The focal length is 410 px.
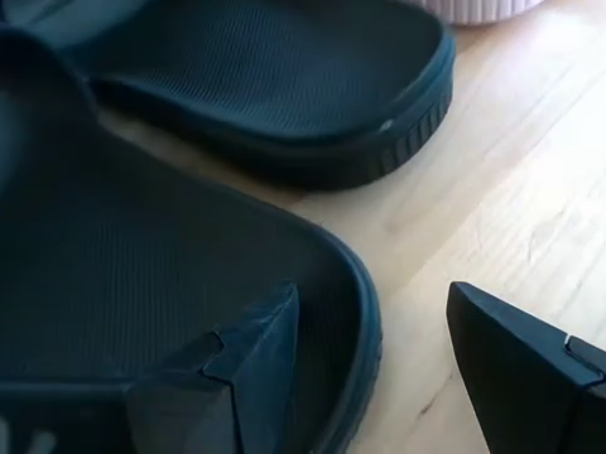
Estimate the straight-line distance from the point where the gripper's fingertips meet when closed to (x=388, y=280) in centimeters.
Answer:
1.7

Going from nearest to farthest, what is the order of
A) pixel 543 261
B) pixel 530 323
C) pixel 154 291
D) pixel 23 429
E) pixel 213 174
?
pixel 23 429
pixel 530 323
pixel 543 261
pixel 154 291
pixel 213 174

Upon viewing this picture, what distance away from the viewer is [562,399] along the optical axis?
0.06 m

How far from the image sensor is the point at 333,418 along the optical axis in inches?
3.99

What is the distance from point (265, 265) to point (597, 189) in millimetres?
105

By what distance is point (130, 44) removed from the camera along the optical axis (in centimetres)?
18.3

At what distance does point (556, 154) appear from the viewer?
5.06 inches

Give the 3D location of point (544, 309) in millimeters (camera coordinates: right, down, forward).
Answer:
(67, 23, 109)

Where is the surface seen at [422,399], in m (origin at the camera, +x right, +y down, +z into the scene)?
(0.032, 0.046, 0.106)

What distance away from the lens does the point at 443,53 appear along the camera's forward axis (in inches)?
5.22

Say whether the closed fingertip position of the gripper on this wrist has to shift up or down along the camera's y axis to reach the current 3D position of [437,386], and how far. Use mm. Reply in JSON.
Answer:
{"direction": "down", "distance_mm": 23}

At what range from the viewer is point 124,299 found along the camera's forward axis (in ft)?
0.45

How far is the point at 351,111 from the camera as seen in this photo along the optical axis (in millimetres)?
133

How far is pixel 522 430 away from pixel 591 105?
0.12m

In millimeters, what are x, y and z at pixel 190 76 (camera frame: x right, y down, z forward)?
(-44, -59, 163)

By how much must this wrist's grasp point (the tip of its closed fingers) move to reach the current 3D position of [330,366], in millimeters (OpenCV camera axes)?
(-9, 17, -1)

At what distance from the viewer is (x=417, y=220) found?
12.9cm

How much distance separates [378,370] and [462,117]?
9.2 cm

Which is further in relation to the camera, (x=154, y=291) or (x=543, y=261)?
(x=154, y=291)

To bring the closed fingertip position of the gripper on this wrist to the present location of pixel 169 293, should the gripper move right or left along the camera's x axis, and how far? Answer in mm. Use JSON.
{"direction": "left", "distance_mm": 59}

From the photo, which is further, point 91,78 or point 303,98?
point 91,78

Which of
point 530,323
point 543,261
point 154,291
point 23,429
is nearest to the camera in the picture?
point 23,429

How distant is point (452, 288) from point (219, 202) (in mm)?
82

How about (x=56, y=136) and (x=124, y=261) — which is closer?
(x=124, y=261)

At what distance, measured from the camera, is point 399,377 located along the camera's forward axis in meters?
0.11

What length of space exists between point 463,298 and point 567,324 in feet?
0.12
